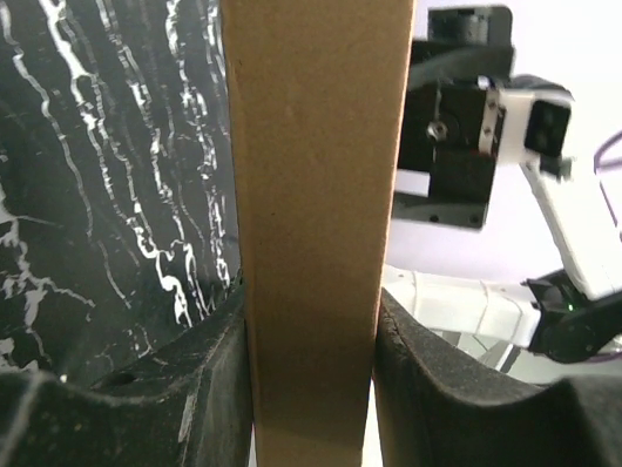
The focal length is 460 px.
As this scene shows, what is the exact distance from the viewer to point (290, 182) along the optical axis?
0.087m

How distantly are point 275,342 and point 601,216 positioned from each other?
452mm

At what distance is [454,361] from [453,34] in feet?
1.200

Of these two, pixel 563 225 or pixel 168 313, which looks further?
pixel 563 225

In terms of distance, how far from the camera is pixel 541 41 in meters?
0.641

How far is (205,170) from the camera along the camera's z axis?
450 millimetres

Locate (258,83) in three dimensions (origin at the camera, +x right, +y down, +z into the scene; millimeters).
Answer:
(-9, -25, 78)

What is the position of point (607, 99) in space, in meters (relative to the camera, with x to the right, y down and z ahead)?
(0.443, -0.201, 0.672)

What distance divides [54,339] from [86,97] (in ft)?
0.444

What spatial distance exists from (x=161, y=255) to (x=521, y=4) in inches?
22.93

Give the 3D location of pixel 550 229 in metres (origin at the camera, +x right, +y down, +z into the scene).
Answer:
(0.250, -0.004, 0.471)

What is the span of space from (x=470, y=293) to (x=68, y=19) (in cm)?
44.4

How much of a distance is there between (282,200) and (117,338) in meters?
0.237

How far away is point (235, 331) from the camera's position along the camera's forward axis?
10.1 centimetres

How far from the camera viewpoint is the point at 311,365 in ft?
0.368

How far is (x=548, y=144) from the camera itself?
33.4 cm

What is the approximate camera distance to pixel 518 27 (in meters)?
0.632

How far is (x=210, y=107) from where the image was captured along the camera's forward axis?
0.475 meters

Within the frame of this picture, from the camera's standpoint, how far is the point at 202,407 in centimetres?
7.2

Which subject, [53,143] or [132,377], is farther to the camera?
[53,143]

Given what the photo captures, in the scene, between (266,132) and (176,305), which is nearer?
(266,132)

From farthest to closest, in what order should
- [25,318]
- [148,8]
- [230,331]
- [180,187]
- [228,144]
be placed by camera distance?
[228,144]
[180,187]
[148,8]
[25,318]
[230,331]

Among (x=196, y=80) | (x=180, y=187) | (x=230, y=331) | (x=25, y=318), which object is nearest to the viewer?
(x=230, y=331)
